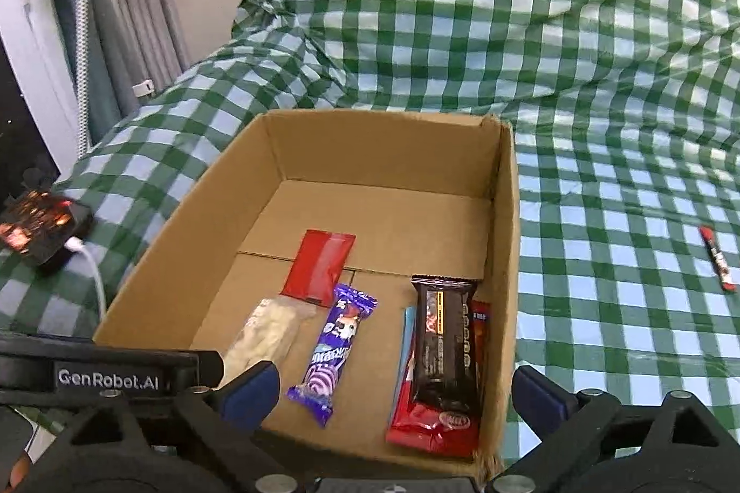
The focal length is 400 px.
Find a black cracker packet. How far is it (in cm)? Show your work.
Pixel: (443, 375)
Edges: (415, 347), (473, 346)
Apparent span = √((473 − 415)² + (347 − 346)²) = 58 px
Real span ≈ 4.4 cm
Distance = focal length × real span ÷ apparent span = 400 × 4.4 ÷ 58 = 30.3 cm
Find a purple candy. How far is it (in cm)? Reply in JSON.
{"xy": [353, 305], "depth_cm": 33.8}
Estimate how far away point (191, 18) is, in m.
0.784
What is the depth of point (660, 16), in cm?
43.9
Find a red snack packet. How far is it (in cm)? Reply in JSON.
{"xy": [314, 273], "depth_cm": 37.4}
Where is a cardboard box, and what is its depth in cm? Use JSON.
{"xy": [425, 188], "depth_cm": 46.1}
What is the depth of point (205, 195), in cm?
34.9
